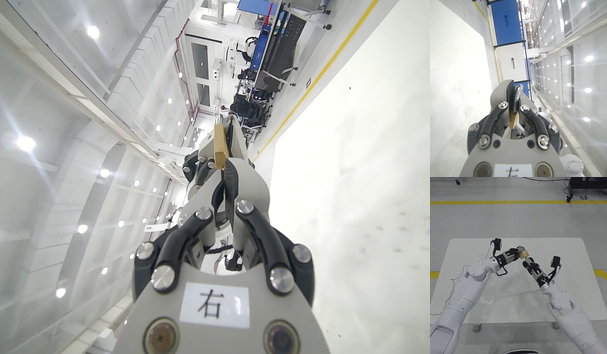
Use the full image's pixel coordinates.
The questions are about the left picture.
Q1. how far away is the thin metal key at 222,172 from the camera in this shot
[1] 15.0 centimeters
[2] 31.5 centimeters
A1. [1]

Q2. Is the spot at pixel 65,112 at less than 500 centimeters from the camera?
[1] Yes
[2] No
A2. [1]

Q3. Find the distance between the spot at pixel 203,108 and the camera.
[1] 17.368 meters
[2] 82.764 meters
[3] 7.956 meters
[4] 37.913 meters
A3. [3]

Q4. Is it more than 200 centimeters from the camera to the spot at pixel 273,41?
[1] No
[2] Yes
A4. [2]

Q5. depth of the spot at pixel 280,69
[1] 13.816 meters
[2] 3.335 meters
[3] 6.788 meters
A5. [2]

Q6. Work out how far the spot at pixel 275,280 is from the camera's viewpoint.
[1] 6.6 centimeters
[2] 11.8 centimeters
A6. [1]

